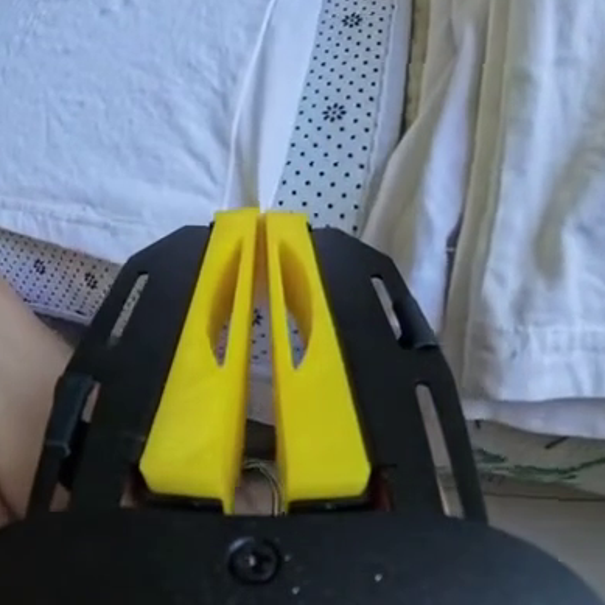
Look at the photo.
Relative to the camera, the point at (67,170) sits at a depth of 39.3 centimetres.
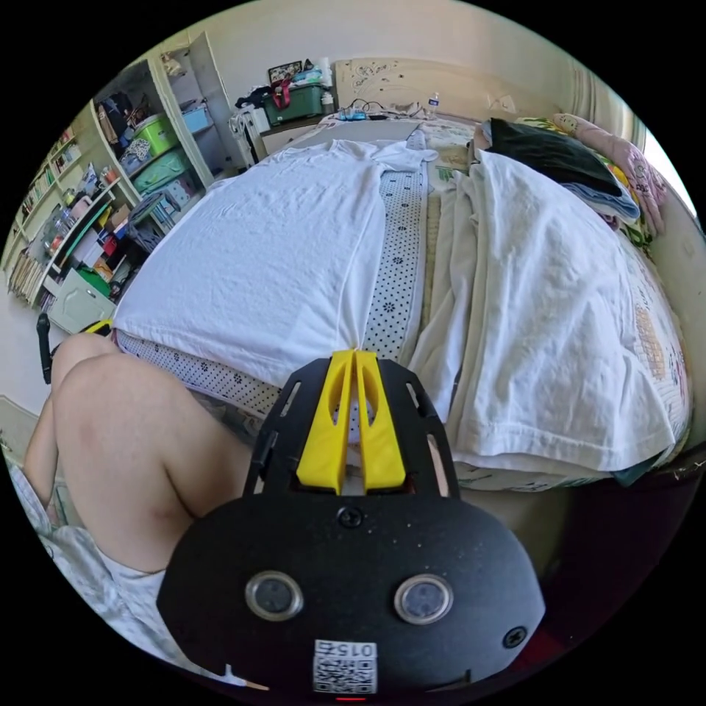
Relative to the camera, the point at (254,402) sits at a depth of 29.6 centimetres.
